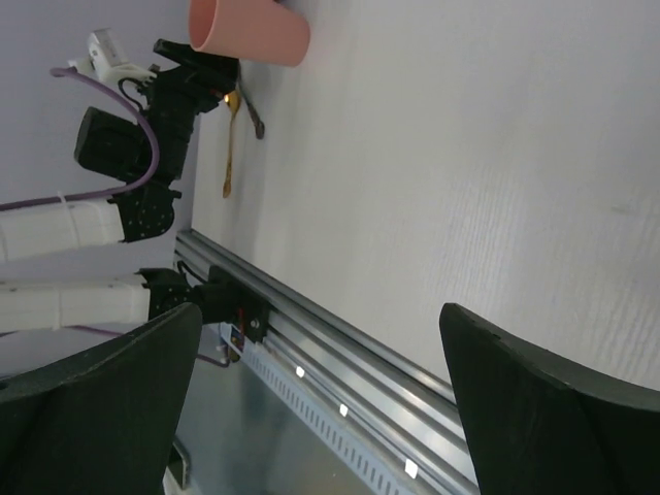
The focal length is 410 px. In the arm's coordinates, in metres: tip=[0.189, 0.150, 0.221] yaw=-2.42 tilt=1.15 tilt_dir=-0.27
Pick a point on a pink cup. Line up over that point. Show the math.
Pink cup: at (253, 30)
Going straight down, the gripper lands at: (553, 280)
Error right in the picture ≈ -0.286 m
Error up in the picture ≈ 0.267 m
Picture right, in the arm's axes = (cos(yaw), sin(yaw)) = (cos(-2.42), sin(-2.42)) = (-0.751, -0.661)
Picture up, in the arm's axes = (-sin(yaw), cos(yaw)) = (0.661, -0.751)
Move = error right × picture right + error up × picture up = -0.286 × (-0.751, -0.661) + 0.267 × (0.661, -0.751) = (0.391, -0.011) m
New position = tip + move = (0.189, 0.150) + (0.391, -0.011) = (0.580, 0.139) m
Length of the move = √(0.391² + (-0.011)²) = 0.391 m
Lined up before moving (within 0.02 m)? 0.391 ≥ 0.02, so no
